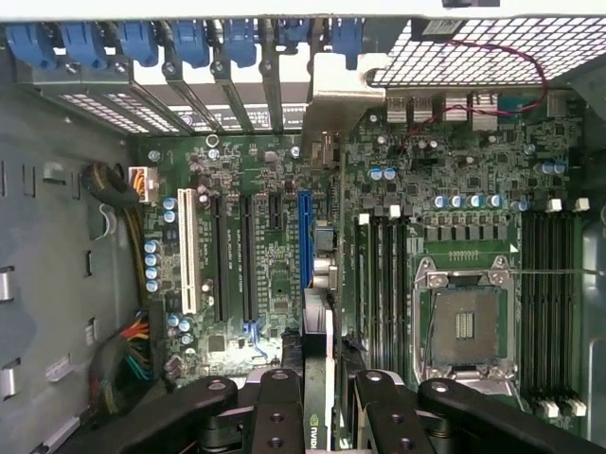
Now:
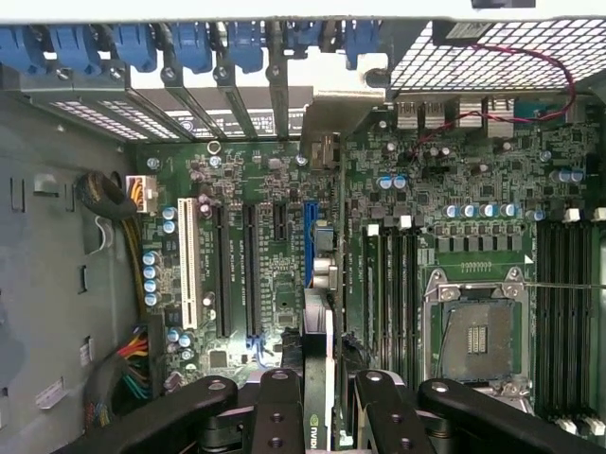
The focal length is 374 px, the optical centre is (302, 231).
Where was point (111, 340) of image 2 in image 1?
[114, 322]
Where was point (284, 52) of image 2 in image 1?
[276, 48]
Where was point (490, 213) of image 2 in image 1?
[476, 203]
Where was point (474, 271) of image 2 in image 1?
[462, 260]
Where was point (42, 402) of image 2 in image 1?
[50, 375]
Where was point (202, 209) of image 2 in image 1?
[201, 199]
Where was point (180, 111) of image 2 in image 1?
[180, 106]
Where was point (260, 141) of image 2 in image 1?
[257, 134]
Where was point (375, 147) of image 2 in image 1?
[366, 140]
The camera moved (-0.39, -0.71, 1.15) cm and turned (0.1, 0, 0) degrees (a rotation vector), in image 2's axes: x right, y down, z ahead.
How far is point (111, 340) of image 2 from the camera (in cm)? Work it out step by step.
Match in image 1: (114, 322)
Lens distortion: small
Corrected for the turn = (114, 322) rotated by (-0.1, 0, 0) degrees = (114, 323)
Shift in y = 323 - 340 = -17 px
Pixels from centre = 323 - 231 = 92 px
Depth = (focal length · move down - pixels from centre · move ahead) / shift = (374 · (-0.71) - 92 · 1.15) / (-17) = (-265.54 - 105.8) / (-17) = -371.34 / (-17) = 21.8 cm
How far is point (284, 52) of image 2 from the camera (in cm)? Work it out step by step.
Match in image 1: (276, 48)
Lens distortion: small
Corrected for the turn = (276, 48) rotated by (-0.1, 0, 0) degrees = (276, 49)
Shift in x = 276 - 284 = -8 px, too small to triangulate
Estimated depth ≈ 14.3 cm
